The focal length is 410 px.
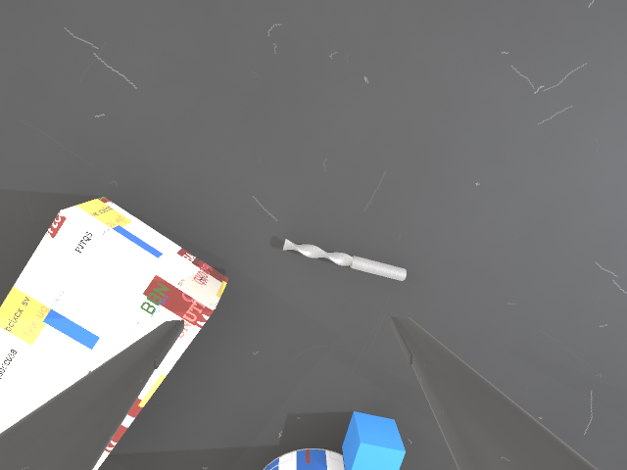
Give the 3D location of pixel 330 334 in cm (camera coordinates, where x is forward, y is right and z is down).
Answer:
(23.4, 1.0, 5.7)

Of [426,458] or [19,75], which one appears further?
[426,458]

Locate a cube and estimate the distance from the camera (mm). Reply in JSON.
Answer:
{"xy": [372, 444], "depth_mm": 223}

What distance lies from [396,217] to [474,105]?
2.71 inches

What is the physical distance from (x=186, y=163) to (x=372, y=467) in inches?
7.57

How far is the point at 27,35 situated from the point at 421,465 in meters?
0.32

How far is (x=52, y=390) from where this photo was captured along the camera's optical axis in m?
0.19

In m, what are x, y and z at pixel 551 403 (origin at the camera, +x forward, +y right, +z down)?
(0.252, 0.146, 0.104)

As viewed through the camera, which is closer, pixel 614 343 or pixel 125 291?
pixel 125 291

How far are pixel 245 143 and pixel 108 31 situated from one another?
3.16 inches

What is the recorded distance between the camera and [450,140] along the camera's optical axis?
211mm

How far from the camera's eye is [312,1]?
0.19 m

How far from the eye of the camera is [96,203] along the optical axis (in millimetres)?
198

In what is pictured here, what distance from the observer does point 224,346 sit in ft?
0.77

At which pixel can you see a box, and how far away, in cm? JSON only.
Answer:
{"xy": [96, 305], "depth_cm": 18.0}

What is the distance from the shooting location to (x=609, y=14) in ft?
0.66

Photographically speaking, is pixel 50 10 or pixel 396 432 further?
pixel 396 432

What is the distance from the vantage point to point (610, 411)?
0.26 m

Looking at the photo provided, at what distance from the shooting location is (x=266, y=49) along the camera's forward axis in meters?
0.20
